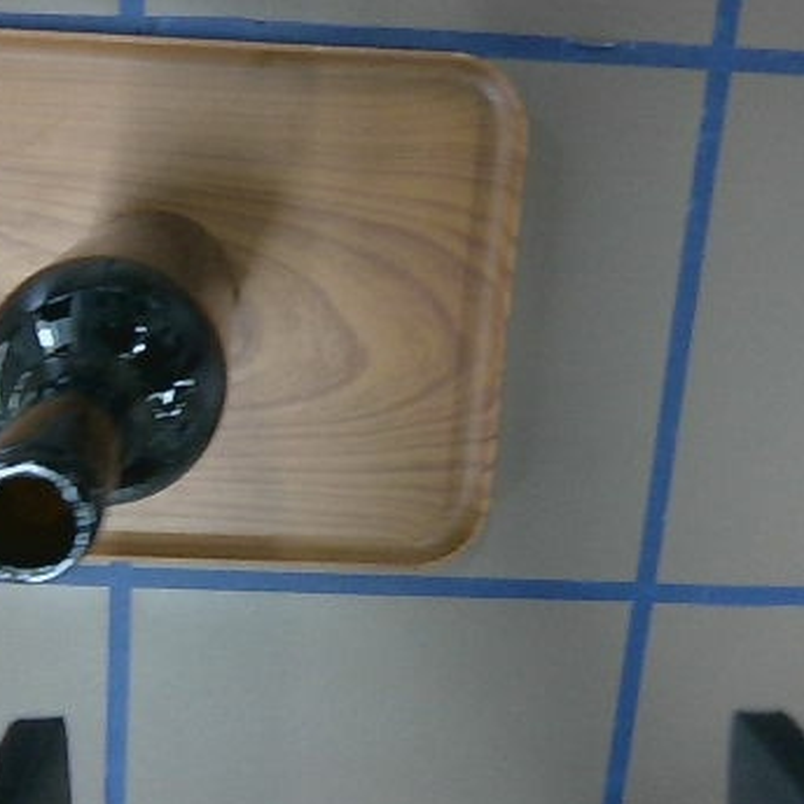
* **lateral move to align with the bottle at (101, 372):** left: 7 centimeters
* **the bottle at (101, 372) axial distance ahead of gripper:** 13 centimeters
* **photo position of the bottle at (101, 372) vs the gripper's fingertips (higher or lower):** higher
